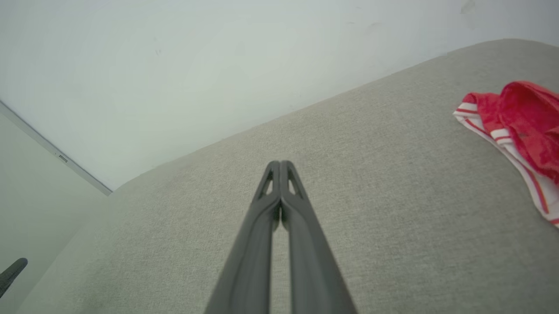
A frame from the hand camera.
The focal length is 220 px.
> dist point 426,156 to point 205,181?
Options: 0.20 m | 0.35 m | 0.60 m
0.35 m
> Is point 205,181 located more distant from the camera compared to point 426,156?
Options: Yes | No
Yes
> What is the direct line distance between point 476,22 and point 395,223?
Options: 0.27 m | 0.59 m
0.59 m
